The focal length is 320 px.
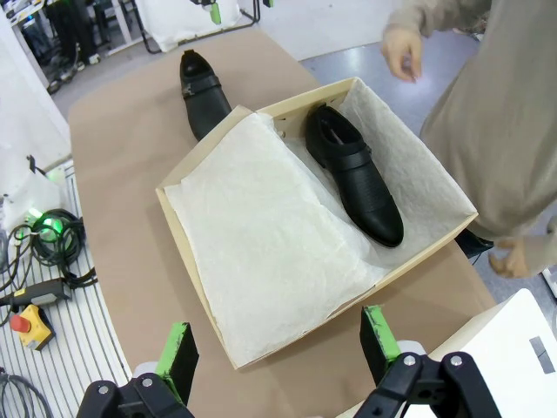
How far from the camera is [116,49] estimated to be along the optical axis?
2.21 metres

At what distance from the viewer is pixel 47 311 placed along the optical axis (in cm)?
56.6

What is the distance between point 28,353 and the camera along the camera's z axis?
0.52 meters

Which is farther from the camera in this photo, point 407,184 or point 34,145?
point 34,145

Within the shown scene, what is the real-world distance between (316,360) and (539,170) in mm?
436

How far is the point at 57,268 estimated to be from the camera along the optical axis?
0.60 m

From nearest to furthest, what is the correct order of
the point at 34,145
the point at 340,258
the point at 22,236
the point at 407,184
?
the point at 340,258 < the point at 407,184 < the point at 22,236 < the point at 34,145

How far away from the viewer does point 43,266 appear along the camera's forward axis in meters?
0.61

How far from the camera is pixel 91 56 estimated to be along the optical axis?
2.15 metres

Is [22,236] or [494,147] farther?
[22,236]

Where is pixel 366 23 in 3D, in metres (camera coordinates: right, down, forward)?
(0.673, -1.410, 1.929)

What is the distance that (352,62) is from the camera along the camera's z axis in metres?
1.87

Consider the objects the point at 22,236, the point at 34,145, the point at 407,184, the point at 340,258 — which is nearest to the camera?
the point at 340,258

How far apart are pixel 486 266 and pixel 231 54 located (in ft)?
4.26

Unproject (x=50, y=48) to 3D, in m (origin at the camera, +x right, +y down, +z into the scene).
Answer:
(-2.151, -1.642, 2.180)

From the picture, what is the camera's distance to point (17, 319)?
47.6 centimetres

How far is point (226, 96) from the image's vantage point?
0.69 m

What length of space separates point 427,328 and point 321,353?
6.52 inches

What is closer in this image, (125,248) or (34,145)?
(125,248)

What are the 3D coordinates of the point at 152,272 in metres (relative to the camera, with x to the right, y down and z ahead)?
(-0.214, 0.094, 0.529)

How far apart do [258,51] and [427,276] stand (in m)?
0.67

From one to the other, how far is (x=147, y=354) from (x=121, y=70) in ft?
7.54

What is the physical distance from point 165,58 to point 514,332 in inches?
40.26
